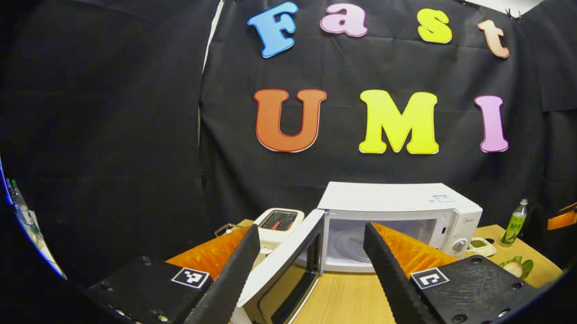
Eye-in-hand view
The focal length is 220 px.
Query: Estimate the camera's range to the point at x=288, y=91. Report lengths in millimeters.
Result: 851
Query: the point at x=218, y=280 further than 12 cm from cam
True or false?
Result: false
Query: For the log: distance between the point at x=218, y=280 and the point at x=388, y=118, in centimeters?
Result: 84.2
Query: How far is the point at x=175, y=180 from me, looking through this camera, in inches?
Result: 32.2
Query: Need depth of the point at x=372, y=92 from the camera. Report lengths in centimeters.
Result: 76.4
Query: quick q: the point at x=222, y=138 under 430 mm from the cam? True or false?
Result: false
